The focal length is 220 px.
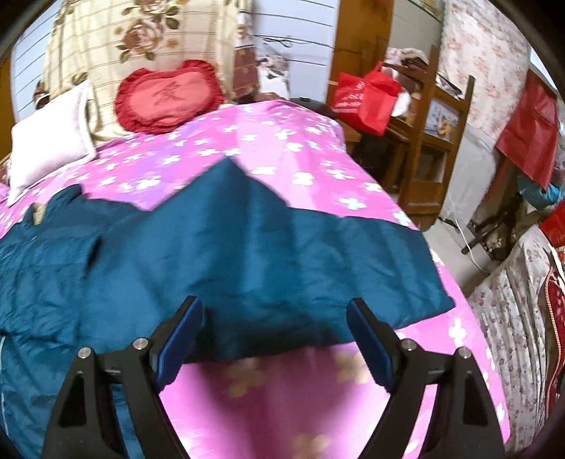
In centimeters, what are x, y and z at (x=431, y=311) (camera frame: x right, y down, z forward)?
(18.6, 8.3, 19.4)

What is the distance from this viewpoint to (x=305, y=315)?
0.184 m

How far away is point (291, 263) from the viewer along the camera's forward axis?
208 mm

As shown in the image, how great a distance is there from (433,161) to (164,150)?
1.173 meters

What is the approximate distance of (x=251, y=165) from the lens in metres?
0.402

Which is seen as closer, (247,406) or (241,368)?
(247,406)

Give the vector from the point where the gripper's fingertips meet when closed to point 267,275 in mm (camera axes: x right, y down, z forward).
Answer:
(-6, -8, 51)

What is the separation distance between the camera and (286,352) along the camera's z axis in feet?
0.581

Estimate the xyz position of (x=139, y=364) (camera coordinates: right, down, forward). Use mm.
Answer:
(-46, 43, 56)

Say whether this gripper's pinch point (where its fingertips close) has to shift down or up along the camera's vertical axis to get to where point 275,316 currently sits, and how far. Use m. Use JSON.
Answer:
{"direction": "down", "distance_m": 0.026}

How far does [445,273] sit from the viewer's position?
0.256 m

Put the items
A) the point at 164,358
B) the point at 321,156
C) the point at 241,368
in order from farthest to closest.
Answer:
the point at 321,156 → the point at 241,368 → the point at 164,358

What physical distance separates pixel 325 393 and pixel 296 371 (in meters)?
0.035

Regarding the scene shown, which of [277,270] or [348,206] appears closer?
[277,270]

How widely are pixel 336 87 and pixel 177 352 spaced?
1.210 m

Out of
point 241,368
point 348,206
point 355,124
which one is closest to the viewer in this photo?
point 241,368

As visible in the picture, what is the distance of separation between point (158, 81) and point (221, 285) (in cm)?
88.4

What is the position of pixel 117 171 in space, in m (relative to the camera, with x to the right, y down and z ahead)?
(-0.356, -0.160, 0.384)

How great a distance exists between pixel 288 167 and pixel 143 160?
338 millimetres

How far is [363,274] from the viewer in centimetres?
22.1

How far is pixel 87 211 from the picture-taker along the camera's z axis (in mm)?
242

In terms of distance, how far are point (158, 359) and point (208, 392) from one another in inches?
4.87

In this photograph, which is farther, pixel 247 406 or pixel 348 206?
pixel 348 206

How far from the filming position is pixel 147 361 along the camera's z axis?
6.1cm

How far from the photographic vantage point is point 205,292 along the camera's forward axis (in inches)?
5.56

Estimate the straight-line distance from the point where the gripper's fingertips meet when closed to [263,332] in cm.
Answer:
4.7

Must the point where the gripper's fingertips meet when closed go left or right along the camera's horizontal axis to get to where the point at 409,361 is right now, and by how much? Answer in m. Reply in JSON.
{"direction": "right", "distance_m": 0.047}
